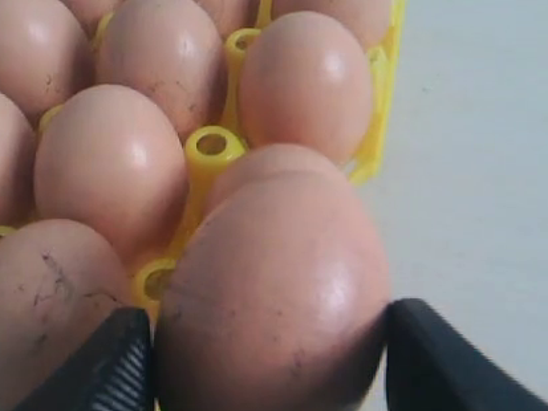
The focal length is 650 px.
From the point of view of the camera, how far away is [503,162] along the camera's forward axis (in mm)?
251

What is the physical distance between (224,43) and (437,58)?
0.343 feet

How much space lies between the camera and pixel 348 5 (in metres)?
0.213

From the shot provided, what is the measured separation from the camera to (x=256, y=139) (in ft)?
0.646

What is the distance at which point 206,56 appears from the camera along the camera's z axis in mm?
197

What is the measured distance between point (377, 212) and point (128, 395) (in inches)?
5.99

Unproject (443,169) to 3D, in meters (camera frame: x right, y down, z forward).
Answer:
(0.064, -0.014, 0.250)

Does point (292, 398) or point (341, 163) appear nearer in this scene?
point (292, 398)

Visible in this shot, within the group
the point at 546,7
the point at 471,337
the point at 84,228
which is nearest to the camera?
the point at 84,228

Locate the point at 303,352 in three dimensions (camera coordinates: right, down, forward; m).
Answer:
(0.004, 0.022, 0.102)

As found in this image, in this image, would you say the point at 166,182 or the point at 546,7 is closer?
the point at 166,182

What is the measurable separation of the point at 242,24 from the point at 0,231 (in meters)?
0.110

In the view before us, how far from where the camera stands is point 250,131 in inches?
7.78

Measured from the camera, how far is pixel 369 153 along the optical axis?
205mm

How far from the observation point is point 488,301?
0.716 feet

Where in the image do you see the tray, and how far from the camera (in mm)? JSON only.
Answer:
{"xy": [381, 129], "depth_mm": 211}

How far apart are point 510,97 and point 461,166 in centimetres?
4.5

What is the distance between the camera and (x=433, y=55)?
28.7cm
